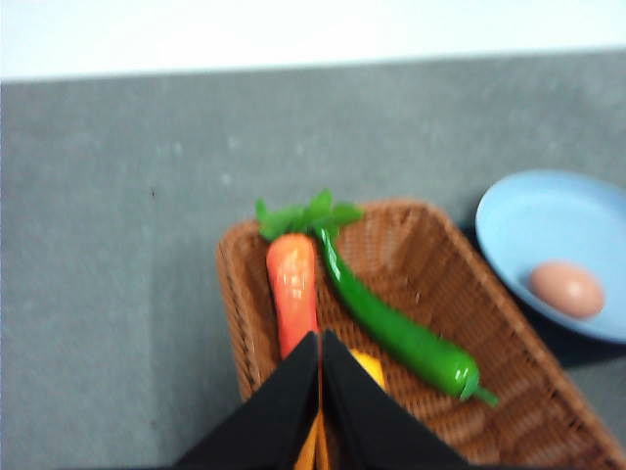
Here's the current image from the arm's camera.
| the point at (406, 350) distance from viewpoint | 12.6 in. |
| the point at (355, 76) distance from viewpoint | 28.3 in. |
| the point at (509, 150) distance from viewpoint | 23.4 in. |
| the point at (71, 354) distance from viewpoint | 13.3 in. |
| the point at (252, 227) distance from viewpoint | 14.0 in. |
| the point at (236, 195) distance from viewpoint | 19.3 in. |
